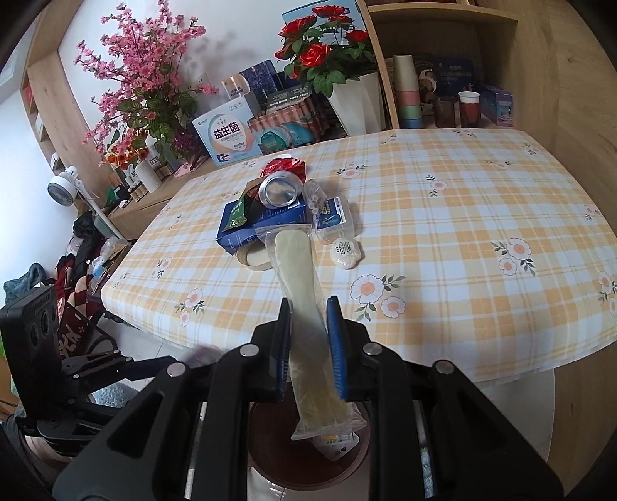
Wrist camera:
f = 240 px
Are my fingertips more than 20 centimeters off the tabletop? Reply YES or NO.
NO
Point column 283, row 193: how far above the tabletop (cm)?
6.7 centimeters
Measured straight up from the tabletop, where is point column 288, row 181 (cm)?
8.2 centimeters
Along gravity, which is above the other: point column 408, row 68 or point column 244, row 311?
point column 408, row 68
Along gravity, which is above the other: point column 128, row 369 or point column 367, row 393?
point column 367, row 393
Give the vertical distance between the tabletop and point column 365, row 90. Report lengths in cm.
12.2 centimeters
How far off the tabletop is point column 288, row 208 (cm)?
4.2 centimeters
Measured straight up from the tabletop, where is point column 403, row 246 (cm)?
0.0 centimeters
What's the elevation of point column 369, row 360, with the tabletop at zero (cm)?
15.0 centimeters
